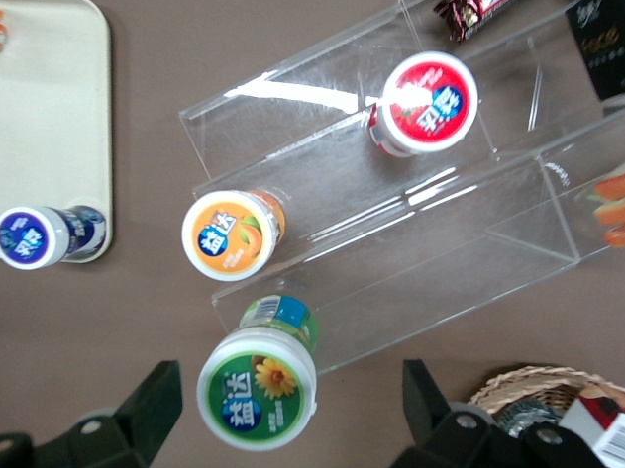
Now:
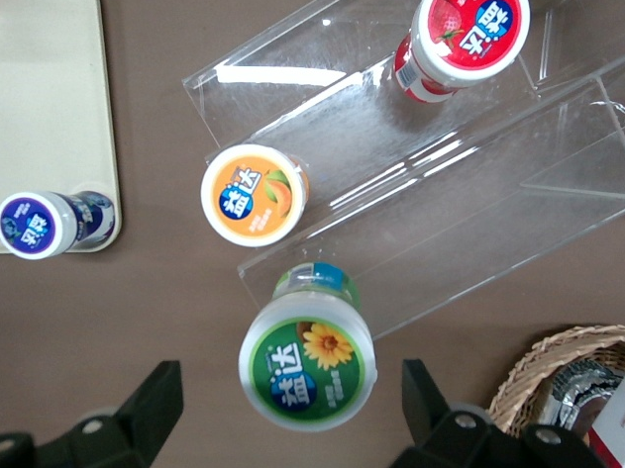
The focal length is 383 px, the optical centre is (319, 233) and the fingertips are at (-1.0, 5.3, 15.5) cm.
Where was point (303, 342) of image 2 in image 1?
[255, 372]
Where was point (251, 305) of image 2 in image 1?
[221, 328]
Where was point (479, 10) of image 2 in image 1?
[435, 93]
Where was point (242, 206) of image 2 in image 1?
[217, 245]
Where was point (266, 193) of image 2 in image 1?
[240, 235]
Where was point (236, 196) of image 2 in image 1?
[213, 236]
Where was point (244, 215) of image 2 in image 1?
[218, 252]
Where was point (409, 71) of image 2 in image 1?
[378, 132]
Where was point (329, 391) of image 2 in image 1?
[271, 417]
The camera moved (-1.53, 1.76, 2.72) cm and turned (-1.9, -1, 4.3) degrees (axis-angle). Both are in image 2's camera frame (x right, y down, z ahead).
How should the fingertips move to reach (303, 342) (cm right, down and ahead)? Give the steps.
Match in image 1: (255, 372)
Lens distortion: small
Without the rotation = (255, 372) rotated by (1.9, 1, -4.3) degrees = (273, 362)
Shift in x = 273 - 303 = -30 px
Pixels from centre = 273 - 319 = -46 px
Depth = (focal length * move right - pixels from centre * move ahead) / shift = (383 * (-1.53) - (-46) * 2.72) / (-30) = (-585.99 - (-125.12)) / (-30) = -460.87 / (-30) = 15.4 cm
Right of the camera = (x - centre x) * depth / focal length = (303 - 319) * 15.4 / 383 = -0.6 cm
Down from the camera = (y - centre y) * depth / focal length = (342 - 233) * 15.4 / 383 = 4.4 cm
From the fingertips = (right, down, depth) - fingertips = (-0.6, 4.4, 15.4) - (-1.0, 5.3, 15.5) = (0.4, -0.9, -0.1) cm
Would the fingertips close on that exact spot? yes
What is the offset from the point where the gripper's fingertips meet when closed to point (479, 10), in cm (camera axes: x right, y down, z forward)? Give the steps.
Match in image 1: (435, 93)
Lens distortion: small
Without the rotation = (435, 93) rotated by (1.9, 1, -4.3) degrees = (432, 69)
Shift in y = 69 - 10 = 59 px
Pixels from centre = 69 - 233 = -164 px
Depth = (focal length * move down - pixels from centre * move ahead) / shift = (383 * 1.76 - (-164) * 2.72) / 59 = (674.08 - (-446.08)) / 59 = 1120.16 / 59 = 19.0 cm
Right of the camera ~ 8.1 cm
Down from the camera ~ -11.2 cm
From the fingertips = (right, down, depth) - fingertips = (8.1, -11.2, 19.0) - (-1.0, 5.3, 15.5) = (9.1, -16.5, 3.5) cm
Would the fingertips close on that exact spot? no
